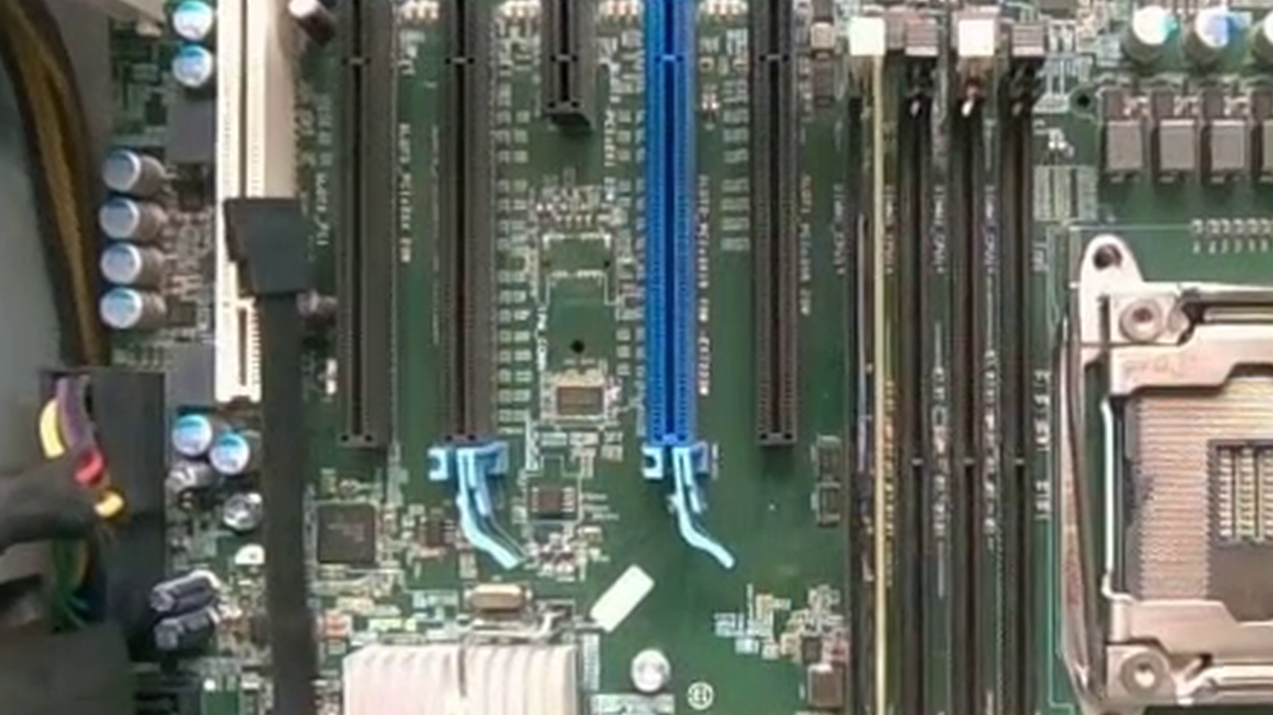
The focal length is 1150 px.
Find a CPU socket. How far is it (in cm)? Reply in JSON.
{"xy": [1248, 478], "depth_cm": 23.0}
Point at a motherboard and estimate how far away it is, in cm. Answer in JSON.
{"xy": [879, 222], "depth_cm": 20.0}
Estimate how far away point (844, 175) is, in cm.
23.2
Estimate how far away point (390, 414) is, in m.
0.23
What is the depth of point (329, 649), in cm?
23.2
